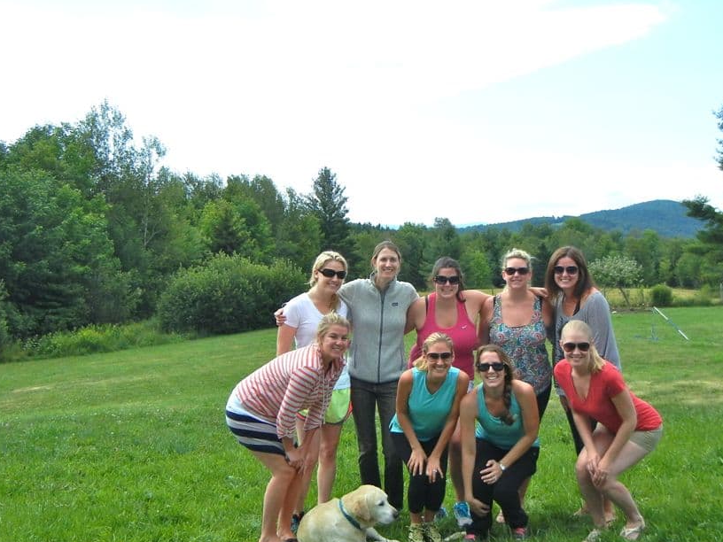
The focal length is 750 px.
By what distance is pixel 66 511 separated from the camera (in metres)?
6.02

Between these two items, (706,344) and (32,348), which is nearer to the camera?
(706,344)

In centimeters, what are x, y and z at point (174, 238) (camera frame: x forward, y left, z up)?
(6041, 1485, 256)

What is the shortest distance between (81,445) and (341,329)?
5.45 m

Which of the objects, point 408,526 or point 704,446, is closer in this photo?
point 408,526

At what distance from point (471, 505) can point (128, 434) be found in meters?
5.93

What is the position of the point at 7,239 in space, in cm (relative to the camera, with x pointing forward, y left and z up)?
(4023, 1848, 164)

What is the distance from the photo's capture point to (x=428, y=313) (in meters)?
5.53

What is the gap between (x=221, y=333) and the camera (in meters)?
40.4

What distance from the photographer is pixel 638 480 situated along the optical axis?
20.6 ft

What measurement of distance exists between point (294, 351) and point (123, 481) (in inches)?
124

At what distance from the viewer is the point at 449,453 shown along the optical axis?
5.44 meters

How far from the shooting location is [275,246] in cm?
7252

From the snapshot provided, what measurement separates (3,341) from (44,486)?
1130 inches

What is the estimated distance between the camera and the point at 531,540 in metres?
4.95

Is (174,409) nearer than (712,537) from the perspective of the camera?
No

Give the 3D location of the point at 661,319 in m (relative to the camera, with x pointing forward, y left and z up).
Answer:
(32.54, -13.34, -2.15)

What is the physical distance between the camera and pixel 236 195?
262 feet

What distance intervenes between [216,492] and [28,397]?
1322 centimetres

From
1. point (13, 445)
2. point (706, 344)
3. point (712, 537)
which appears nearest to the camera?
point (712, 537)

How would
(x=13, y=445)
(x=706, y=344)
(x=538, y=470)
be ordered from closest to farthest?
(x=538, y=470), (x=13, y=445), (x=706, y=344)

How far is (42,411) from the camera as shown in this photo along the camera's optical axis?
1462 cm

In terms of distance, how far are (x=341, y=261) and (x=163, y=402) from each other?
9.71 m
